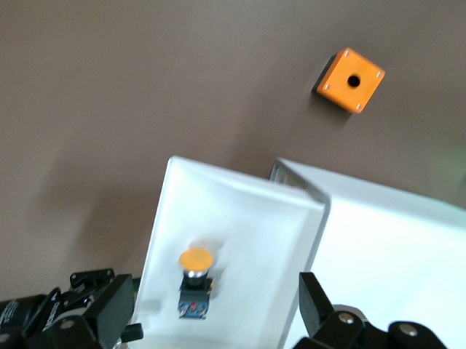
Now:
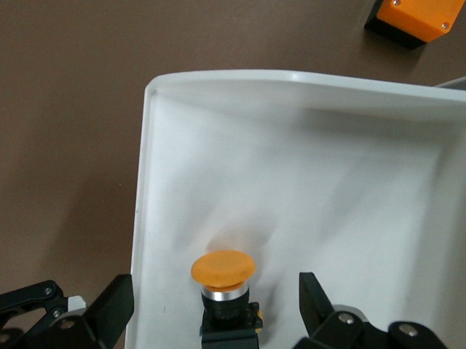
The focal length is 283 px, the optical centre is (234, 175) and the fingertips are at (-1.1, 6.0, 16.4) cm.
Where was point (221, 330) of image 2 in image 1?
[190, 289]
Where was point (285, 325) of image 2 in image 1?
[225, 290]
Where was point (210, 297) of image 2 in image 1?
[187, 274]
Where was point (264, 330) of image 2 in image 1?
[213, 292]
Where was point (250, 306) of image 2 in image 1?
[207, 280]
